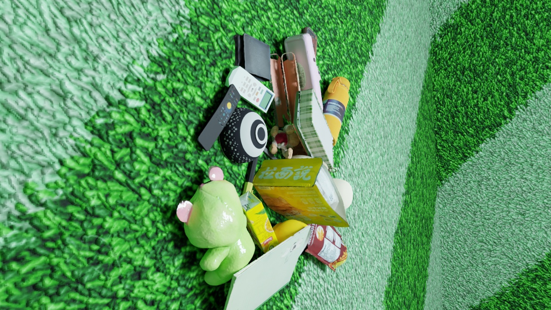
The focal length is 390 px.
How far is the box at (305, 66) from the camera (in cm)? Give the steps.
Edges: (305, 33), (321, 109)
Real size ≈ 20.1 cm
Size in pixels = √((321 - 305)² + (109 - 33)²) = 78 px
Depth = focal length · real size / size in pixels = 390 · 20.1 / 78 = 100.5 cm
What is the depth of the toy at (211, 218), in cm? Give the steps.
Edges: (209, 168), (249, 261)
Real size ≈ 19.0 cm
Size in pixels = √((249 - 209)² + (261 - 168)²) = 101 px
Depth = focal length · real size / size in pixels = 390 · 19.0 / 101 = 73.4 cm
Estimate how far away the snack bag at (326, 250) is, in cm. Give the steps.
Edges: (332, 226), (332, 270)
Real size ≈ 12.6 cm
Size in pixels = 270 - 226 = 44 px
Depth = focal length · real size / size in pixels = 390 · 12.6 / 44 = 111.7 cm
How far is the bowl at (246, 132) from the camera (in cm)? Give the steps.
Edges: (242, 107), (242, 163)
Real size ≈ 11.8 cm
Size in pixels = 163 - 107 = 56 px
Depth = focal length · real size / size in pixels = 390 · 11.8 / 56 = 82.2 cm
